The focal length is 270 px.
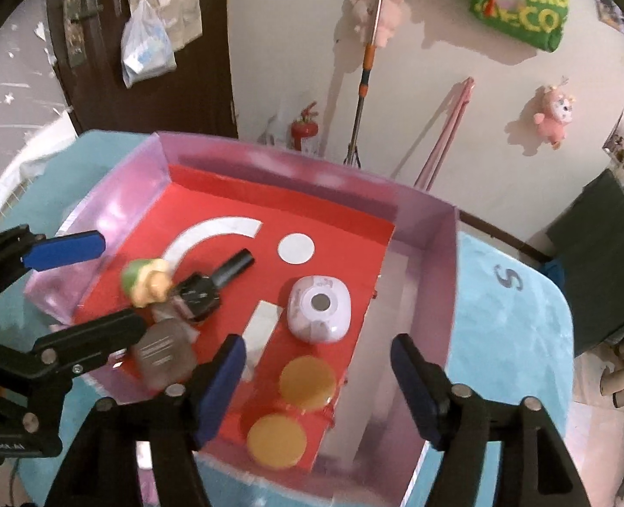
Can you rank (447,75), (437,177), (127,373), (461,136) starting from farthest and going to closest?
(437,177) → (461,136) → (447,75) → (127,373)

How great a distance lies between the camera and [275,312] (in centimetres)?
20.6

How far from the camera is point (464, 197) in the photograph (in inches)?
45.35

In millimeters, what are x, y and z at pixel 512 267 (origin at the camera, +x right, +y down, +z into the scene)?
(235, 13, 246)

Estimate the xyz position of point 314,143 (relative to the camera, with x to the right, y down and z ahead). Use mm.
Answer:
(12, -541, 1230)

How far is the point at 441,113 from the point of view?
0.888 m

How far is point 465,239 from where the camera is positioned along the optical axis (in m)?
0.262

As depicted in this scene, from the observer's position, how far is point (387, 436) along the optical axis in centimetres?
14.6

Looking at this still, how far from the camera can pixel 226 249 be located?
0.778 ft

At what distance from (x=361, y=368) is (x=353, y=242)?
0.111 metres

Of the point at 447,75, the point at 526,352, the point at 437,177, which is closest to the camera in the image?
the point at 526,352

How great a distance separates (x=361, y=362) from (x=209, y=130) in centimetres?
134.7

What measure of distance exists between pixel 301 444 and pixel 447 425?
112 millimetres

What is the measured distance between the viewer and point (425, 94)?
852 mm

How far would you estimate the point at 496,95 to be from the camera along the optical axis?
703 mm

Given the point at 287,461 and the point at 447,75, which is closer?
the point at 287,461

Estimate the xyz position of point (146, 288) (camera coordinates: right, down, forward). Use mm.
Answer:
(-133, 26, 182)

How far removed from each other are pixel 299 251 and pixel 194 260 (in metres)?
0.099

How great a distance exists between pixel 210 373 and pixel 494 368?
0.234 metres

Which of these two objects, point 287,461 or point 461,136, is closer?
point 287,461

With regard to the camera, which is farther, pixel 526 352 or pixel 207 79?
pixel 207 79

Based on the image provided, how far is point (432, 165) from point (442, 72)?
448 mm

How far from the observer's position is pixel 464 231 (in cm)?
123.7
